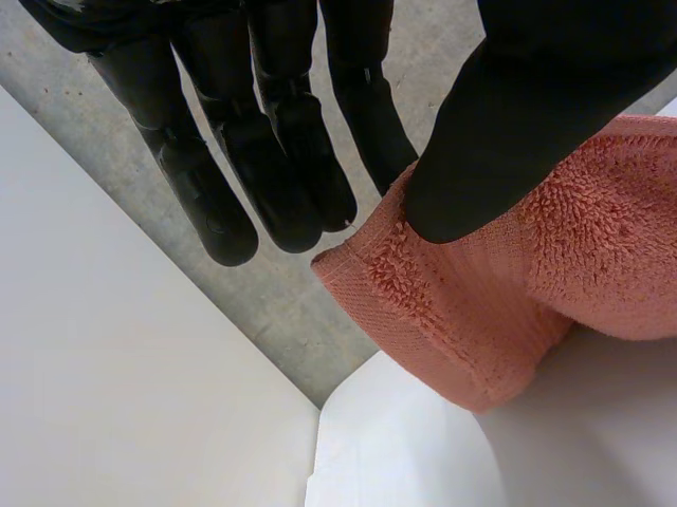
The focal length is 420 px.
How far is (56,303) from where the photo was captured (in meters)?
0.360

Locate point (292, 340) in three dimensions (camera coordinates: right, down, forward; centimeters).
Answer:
(-6.9, 12.4, 61.4)

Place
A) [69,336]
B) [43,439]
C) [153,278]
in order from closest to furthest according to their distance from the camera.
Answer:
[43,439]
[69,336]
[153,278]

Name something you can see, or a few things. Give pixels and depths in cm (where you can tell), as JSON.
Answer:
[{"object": "table", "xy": [550, 455], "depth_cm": 25.5}, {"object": "towel", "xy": [508, 306]}]

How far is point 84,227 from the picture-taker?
47.1 centimetres

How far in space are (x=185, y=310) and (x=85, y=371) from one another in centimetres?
18.6

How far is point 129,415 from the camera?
0.334 metres

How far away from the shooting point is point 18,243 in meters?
0.375

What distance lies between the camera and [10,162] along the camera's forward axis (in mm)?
449

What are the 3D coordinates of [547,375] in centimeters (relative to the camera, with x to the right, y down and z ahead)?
(15.4, 8.8, 30.7)

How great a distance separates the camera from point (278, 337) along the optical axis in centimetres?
61.3

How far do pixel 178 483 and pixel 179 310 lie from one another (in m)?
0.225

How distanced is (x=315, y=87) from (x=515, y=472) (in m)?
0.486

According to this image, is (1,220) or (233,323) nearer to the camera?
(1,220)

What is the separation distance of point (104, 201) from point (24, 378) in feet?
1.046

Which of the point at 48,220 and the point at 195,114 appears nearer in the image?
the point at 48,220

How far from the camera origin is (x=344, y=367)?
61.9 cm

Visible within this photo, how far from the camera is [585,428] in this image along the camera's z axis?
25.2cm
